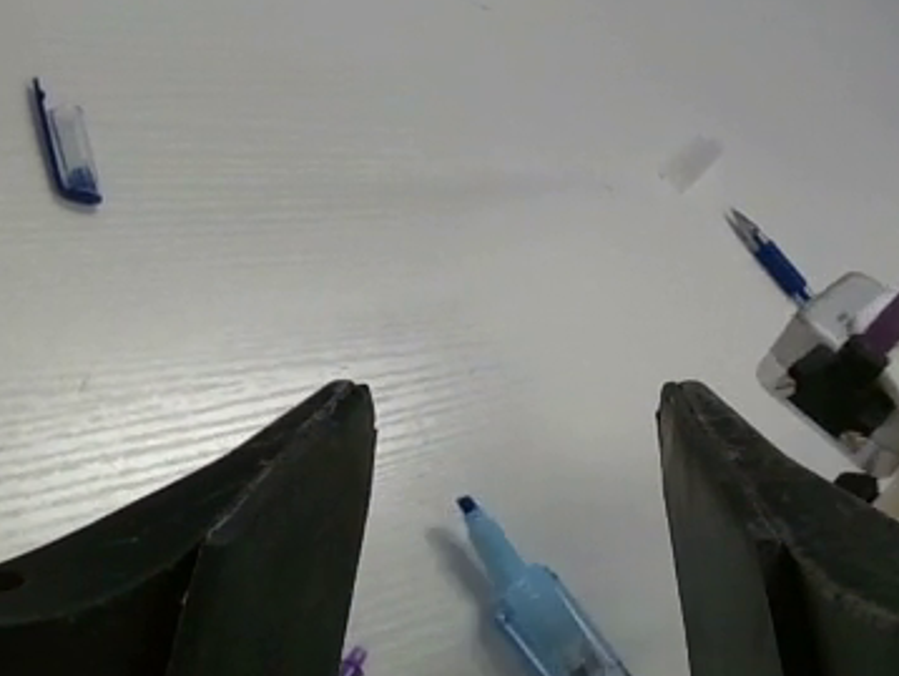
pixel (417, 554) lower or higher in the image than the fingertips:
lower
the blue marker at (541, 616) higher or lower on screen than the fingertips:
lower
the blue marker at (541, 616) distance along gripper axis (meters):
0.038
